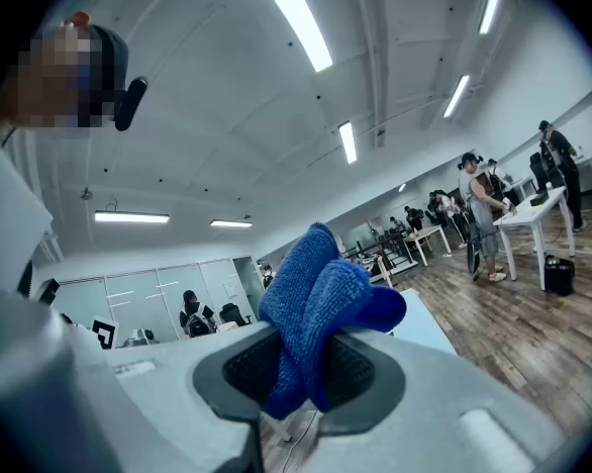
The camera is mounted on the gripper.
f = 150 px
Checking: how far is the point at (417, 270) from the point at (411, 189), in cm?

337

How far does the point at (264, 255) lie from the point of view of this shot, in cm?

525

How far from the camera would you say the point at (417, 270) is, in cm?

296

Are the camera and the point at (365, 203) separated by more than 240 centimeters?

Yes.

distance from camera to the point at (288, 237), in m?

4.86

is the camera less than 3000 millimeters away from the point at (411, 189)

No.

